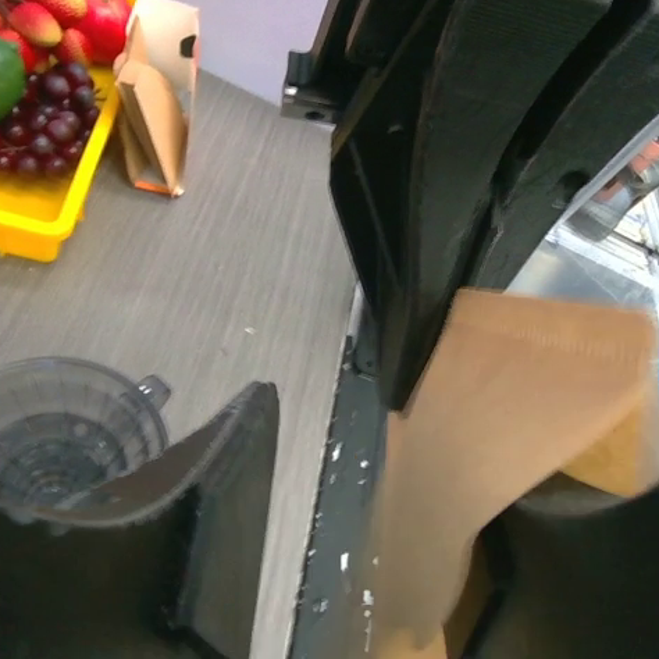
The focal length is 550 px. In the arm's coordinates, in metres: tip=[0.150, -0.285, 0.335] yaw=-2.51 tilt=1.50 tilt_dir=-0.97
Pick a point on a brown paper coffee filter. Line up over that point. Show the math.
Brown paper coffee filter: pixel (531, 380)
Spot straight below the gripper: (177, 590)
Error right in the image ≈ 0.015 m
Error up in the image ≈ -0.021 m (measured parallel to the ground, though from here the point appears above the landing spot)
Image right, in the arm's axes = (cos(yaw), sin(yaw)) = (cos(-2.51), sin(-2.51)) = (-0.807, -0.590)
Image up, in the arm's axes = (-sin(yaw), cos(yaw)) = (0.590, -0.807)
Move = error right × image right + error up × image up = 0.015 × (-0.807, -0.590) + (-0.021) × (0.590, -0.807) = (-0.024, 0.008) m
Target = tip + move = (0.150, -0.285) + (-0.024, 0.008) = (0.126, -0.277) m
Distance to move = √((-0.024)² + 0.008²) = 0.025 m
Lined up before the move (within 0.02 m)? 0.025 ≥ 0.02, so no
